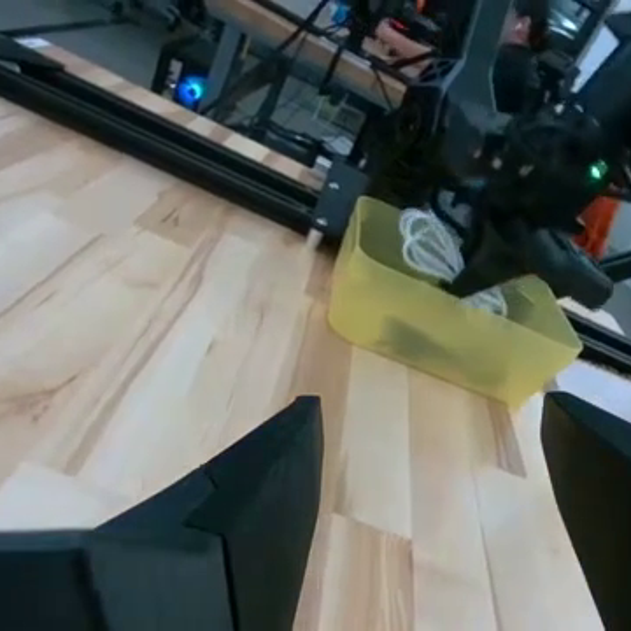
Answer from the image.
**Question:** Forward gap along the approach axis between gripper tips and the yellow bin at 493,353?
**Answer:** 27.5cm

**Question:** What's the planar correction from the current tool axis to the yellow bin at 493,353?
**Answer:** 6.9cm to the right; 10.4cm down

